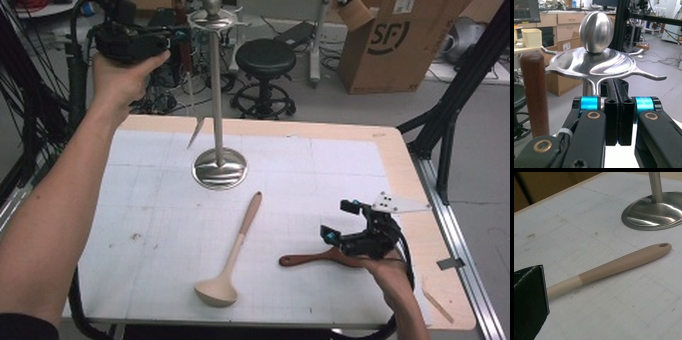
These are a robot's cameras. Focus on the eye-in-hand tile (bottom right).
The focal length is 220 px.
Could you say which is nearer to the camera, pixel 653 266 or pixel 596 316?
pixel 596 316

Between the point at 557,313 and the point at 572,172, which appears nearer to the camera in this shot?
the point at 557,313

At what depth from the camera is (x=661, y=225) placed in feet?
1.137

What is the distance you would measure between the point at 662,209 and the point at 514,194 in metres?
1.753

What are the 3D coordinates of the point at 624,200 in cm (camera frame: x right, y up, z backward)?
(6.0, 12.3, -48.3)

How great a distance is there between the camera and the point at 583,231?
16.66 inches

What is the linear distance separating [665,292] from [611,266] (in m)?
0.078

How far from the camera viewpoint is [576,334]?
0.766 feet

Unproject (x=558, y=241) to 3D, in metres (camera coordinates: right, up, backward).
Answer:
(-0.072, 0.027, -0.421)

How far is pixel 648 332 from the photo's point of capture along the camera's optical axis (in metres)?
0.204

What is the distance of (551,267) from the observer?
0.357 meters

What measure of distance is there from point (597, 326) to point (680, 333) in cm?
8.7

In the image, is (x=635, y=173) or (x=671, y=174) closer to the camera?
(x=671, y=174)

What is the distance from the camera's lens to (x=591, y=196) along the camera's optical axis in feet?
1.860

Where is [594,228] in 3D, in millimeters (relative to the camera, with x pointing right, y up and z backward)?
(-5, 52, -419)

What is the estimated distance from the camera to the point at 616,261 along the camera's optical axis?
0.284 meters

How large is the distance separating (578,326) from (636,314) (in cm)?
6.5

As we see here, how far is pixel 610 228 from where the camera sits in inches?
15.73

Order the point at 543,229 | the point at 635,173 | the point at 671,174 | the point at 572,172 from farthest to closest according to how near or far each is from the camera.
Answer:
the point at 572,172 > the point at 635,173 > the point at 671,174 > the point at 543,229

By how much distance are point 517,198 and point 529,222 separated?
1.504 meters

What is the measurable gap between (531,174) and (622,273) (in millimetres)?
1776

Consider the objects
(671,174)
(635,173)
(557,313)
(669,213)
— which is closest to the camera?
(557,313)

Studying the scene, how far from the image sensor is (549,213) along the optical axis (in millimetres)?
552
